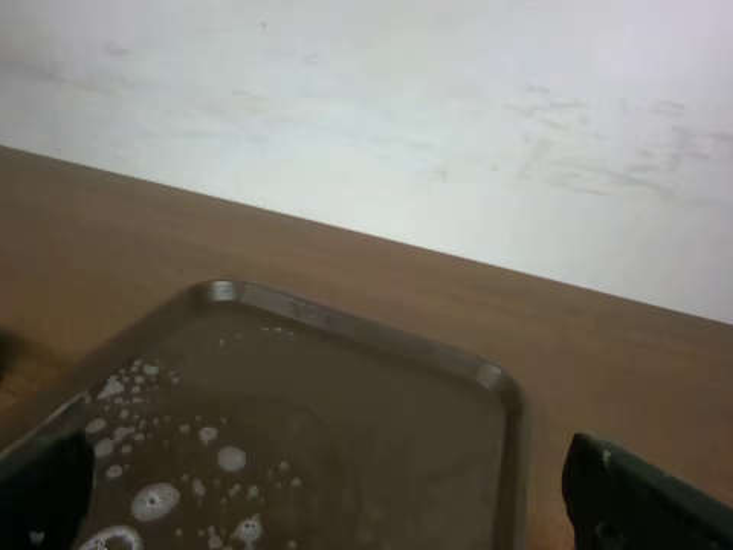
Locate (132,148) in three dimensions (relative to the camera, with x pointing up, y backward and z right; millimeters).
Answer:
(181, -682, -336)

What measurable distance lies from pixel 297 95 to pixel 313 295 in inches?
10.48

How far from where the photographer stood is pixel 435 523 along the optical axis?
28.8 centimetres

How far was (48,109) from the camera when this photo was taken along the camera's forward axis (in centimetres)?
68.7

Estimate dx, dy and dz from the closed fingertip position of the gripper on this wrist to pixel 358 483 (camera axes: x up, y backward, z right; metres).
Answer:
(-0.092, -0.208, 0.003)

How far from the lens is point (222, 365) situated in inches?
14.69

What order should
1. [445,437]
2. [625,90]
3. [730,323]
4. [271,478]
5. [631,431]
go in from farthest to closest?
[730,323], [625,90], [631,431], [445,437], [271,478]

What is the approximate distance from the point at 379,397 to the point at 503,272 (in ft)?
0.985

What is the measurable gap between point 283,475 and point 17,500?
0.799ft

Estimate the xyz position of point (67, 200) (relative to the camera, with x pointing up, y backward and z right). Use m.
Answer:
(0.094, -0.594, -0.377)

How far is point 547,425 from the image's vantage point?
0.381 metres

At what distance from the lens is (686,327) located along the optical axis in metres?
0.560

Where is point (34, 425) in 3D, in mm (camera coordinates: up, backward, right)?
(-94, -290, -207)

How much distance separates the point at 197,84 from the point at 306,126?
155 mm

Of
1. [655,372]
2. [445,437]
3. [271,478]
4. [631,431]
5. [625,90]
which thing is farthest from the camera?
[625,90]

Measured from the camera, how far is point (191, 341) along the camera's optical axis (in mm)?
393

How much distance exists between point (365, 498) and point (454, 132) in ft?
1.390

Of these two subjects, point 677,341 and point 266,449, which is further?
point 677,341

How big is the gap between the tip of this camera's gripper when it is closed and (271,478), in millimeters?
221

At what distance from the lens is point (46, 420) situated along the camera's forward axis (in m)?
0.297

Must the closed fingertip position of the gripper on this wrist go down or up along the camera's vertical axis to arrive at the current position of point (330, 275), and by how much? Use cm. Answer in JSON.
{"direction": "up", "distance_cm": 3.4}

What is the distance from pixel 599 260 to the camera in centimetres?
59.8

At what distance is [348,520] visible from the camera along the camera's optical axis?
0.915ft

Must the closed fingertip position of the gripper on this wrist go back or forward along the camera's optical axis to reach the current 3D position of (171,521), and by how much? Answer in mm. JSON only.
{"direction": "forward", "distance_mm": 161}

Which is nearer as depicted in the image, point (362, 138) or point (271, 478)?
point (271, 478)

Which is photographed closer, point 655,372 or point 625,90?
point 655,372

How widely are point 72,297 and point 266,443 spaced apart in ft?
0.791
